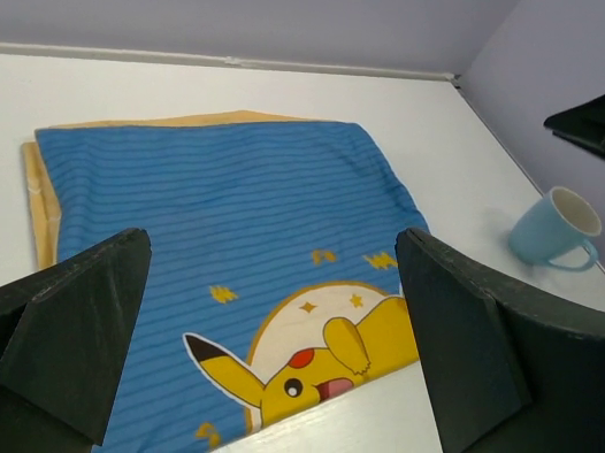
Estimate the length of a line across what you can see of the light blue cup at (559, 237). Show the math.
Actual size ≈ 11.2 cm
Edge pixels: (534, 263), (591, 206)
Size in the image = √((591 − 534)² + (263 − 206)²) = 81 px
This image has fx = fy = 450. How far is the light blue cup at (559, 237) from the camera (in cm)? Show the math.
Depth = focal length × actual size ÷ size in the image = 450 × 11.2 ÷ 81 = 62.2 cm
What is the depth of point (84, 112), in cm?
55.3
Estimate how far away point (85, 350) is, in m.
0.10
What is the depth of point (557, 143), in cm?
82.7
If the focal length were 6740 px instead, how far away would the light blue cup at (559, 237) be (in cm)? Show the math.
Depth = focal length × actual size ÷ size in the image = 6740 × 11.2 ÷ 81 = 932.0 cm
